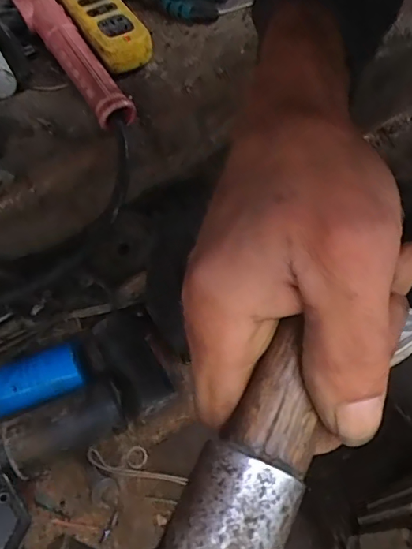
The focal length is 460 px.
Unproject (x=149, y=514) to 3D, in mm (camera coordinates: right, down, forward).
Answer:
(-53, 229, 440)

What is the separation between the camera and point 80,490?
44.6 cm

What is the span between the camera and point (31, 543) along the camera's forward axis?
0.43 m

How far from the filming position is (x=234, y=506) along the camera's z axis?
0.441 ft

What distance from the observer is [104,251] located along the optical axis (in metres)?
0.53

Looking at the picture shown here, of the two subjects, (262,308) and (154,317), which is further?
(154,317)

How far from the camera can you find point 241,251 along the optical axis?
14.0 centimetres

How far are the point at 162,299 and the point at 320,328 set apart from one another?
1.146ft

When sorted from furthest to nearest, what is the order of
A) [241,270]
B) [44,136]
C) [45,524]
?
1. [44,136]
2. [45,524]
3. [241,270]

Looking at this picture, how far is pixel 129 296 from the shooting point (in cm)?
52.7

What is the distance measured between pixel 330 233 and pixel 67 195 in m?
0.40

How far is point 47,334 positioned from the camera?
481 millimetres

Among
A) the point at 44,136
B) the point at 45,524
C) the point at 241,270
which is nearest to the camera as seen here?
the point at 241,270

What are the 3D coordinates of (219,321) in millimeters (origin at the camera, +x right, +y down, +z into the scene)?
(4, 15, 144)

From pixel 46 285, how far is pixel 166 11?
37.5cm

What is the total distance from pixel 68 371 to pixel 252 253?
363 mm

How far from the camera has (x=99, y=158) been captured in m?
0.50

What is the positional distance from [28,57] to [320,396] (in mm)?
546

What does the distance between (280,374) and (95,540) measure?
1.210 feet

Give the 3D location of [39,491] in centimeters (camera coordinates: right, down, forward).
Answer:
(-15.9, 20.8, 44.6)

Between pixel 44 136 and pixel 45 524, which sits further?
pixel 44 136

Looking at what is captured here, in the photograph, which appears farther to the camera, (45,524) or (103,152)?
(103,152)

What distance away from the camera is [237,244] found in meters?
0.14
